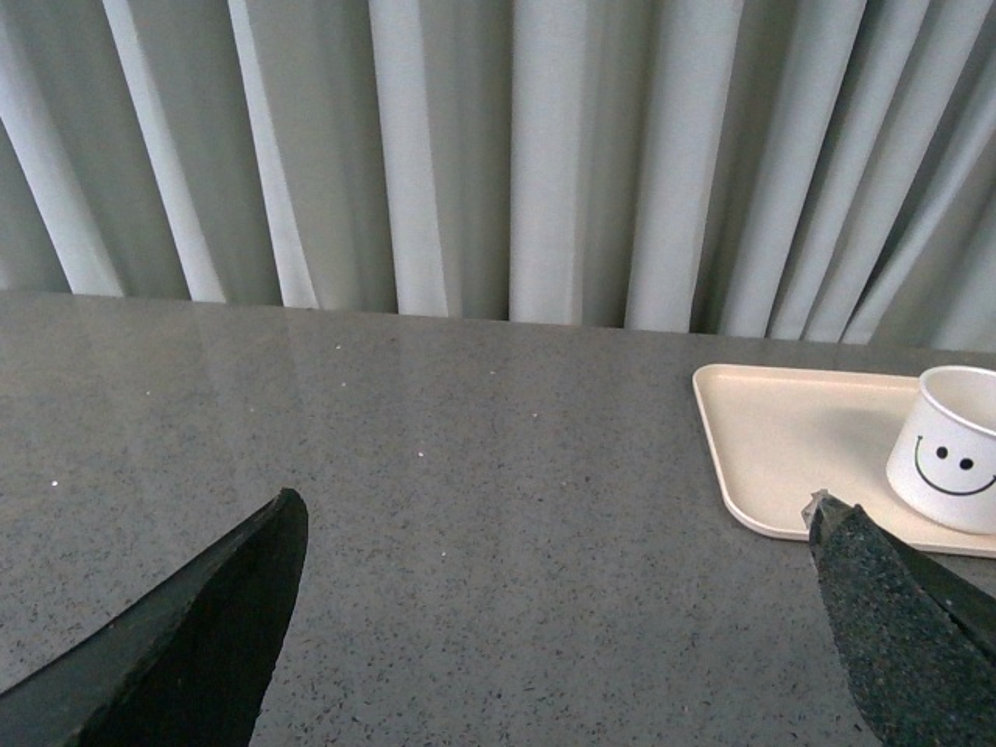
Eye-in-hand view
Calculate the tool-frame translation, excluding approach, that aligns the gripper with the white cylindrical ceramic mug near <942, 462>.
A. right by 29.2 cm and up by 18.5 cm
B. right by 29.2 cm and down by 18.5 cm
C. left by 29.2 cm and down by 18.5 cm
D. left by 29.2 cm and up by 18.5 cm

B

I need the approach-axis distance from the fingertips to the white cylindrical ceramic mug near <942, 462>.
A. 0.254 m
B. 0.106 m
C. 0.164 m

A

